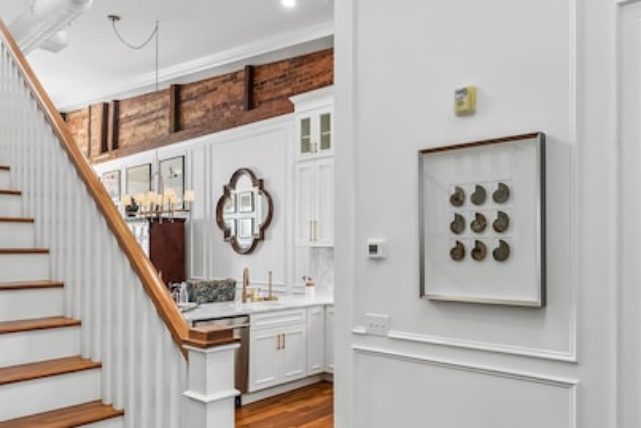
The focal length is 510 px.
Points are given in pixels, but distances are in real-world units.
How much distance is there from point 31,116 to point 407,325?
2426 mm

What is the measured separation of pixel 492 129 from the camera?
8.06 feet

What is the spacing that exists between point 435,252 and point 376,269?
416 millimetres

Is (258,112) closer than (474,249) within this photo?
No

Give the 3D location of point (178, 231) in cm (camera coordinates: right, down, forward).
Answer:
(-208, 28, 770)

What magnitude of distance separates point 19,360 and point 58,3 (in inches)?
133

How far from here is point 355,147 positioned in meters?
3.03

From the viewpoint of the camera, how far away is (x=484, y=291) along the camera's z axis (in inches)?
94.6

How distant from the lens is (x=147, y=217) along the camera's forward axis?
7.63 m

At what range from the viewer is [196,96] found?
7.73 m

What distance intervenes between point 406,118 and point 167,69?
5823 millimetres

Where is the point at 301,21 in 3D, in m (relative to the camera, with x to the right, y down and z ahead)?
(-0.20, -2.16, 6.04)

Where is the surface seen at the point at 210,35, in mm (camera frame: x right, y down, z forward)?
(-1325, -2147, 6536)

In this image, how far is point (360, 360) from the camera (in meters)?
2.93

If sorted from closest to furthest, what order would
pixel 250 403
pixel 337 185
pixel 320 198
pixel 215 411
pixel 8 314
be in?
pixel 215 411
pixel 8 314
pixel 337 185
pixel 250 403
pixel 320 198

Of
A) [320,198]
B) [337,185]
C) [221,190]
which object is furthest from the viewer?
[221,190]

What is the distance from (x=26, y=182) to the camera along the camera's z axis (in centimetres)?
317

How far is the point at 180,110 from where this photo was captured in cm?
798

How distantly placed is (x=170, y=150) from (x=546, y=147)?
6555 mm

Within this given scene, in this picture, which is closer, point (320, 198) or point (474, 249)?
point (474, 249)

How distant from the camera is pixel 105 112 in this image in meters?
9.13

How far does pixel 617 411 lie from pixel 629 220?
2.55 ft

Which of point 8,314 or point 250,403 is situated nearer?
point 8,314
